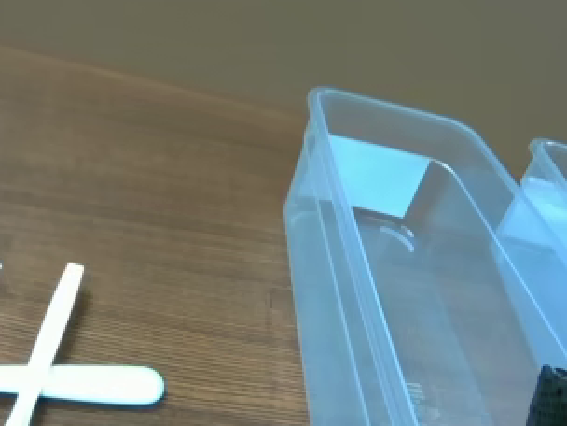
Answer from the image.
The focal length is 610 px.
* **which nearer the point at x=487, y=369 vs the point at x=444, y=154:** the point at x=487, y=369
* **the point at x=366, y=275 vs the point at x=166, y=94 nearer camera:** the point at x=366, y=275
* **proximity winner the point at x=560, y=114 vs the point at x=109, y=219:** the point at x=109, y=219
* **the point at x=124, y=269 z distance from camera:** 36.4 cm
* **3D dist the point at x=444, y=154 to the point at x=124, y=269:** 25.1 cm
